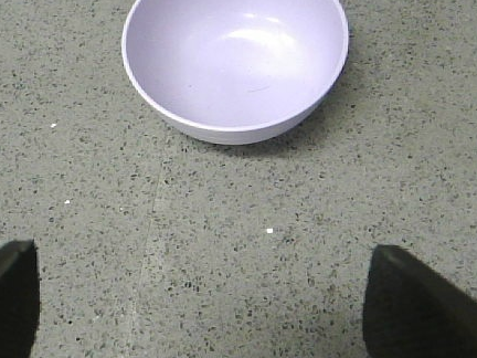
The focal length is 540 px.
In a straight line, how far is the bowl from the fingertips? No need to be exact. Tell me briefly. roughly 27 cm
